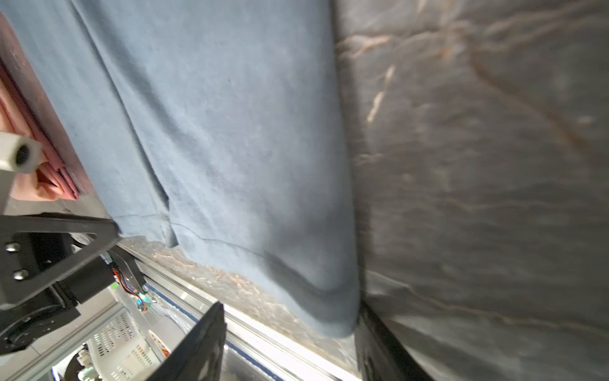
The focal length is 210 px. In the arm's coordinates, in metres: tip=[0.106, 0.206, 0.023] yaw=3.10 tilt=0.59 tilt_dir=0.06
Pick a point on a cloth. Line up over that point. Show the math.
Cloth: at (193, 91)
Going straight down, the gripper lands at: (299, 296)
Offset right in the picture ≈ -0.043 m
Offset up in the picture ≈ 0.081 m
Picture right, in the arm's axes = (cos(yaw), sin(yaw)) = (cos(3.10), sin(3.10)) = (-0.999, 0.042)
Picture up, in the arm's axes = (-sin(yaw), cos(yaw)) = (-0.042, -0.999)
Move = offset right * picture right + offset up * picture up = -0.043 * (-0.999, 0.042) + 0.081 * (-0.042, -0.999) = (0.040, -0.083) m
New position = tip + move = (0.106, 0.206) + (0.040, -0.083) = (0.146, 0.123) m
Length of the move = sqrt(0.040^2 + (-0.083)^2) = 0.092 m
Lined up to begin with (within 0.02 m)? 0.092 >= 0.02, so no
